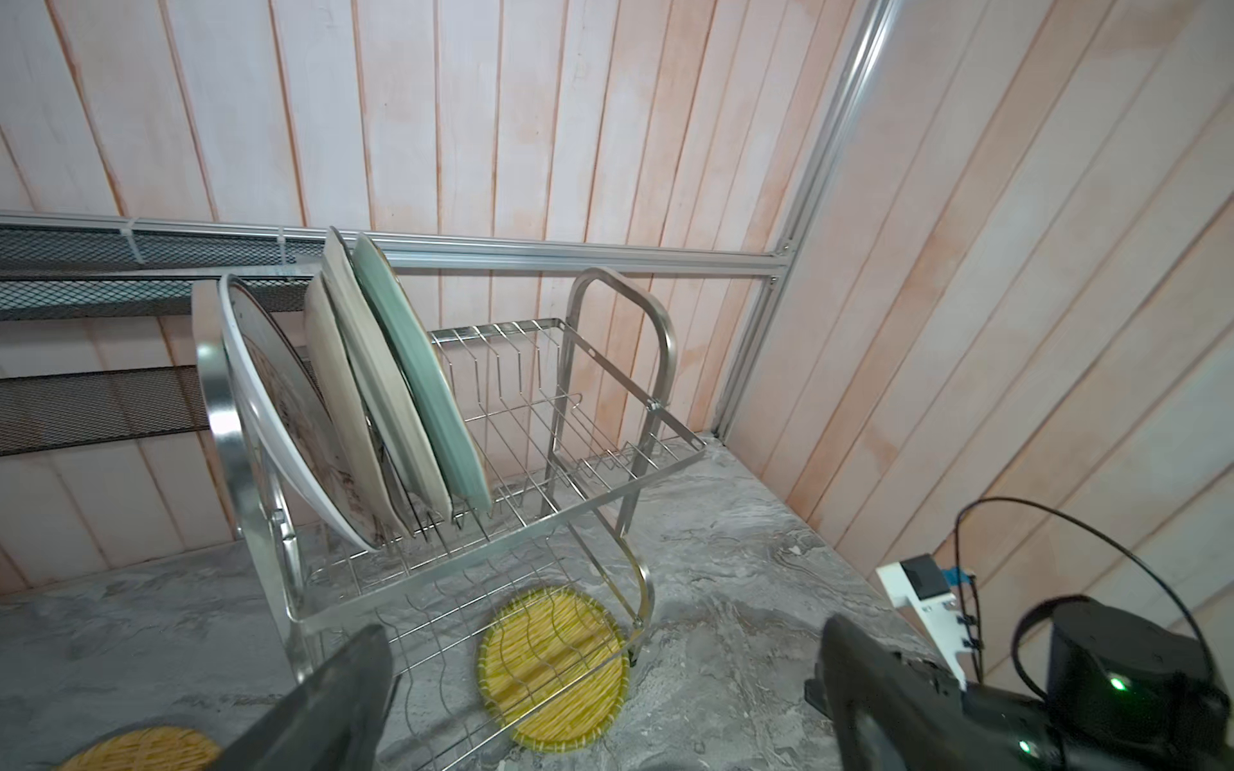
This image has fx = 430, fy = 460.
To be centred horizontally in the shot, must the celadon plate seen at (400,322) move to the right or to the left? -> Right
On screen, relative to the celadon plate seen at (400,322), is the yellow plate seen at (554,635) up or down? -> Down
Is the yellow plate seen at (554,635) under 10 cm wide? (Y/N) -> N
